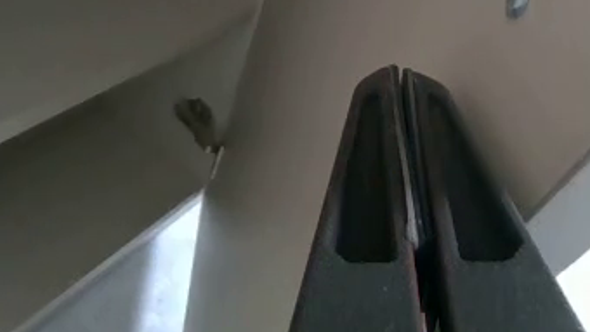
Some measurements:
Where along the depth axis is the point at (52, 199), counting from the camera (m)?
0.630 metres.
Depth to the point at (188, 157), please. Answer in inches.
26.6 inches.
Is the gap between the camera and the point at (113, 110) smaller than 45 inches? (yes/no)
Yes.
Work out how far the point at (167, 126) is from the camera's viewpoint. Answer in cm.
66.8 centimetres.
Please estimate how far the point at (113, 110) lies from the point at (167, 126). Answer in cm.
8.9 centimetres.
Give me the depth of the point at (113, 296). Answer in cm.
72.7 centimetres.
